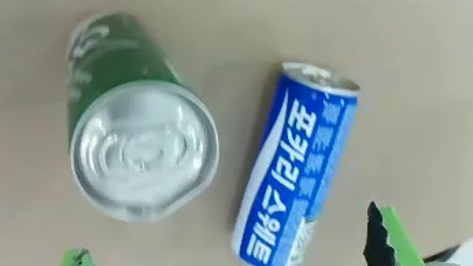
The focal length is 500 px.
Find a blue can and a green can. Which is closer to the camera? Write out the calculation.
Blue can: at (296, 165), depth ≈ 29.5 cm
Green can: at (132, 132), depth ≈ 16.6 cm
Compare the depths: 16.6 < 29.5
Closer to the camera: green can
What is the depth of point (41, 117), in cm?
29.3
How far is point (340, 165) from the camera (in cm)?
36.5
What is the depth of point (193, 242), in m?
0.356
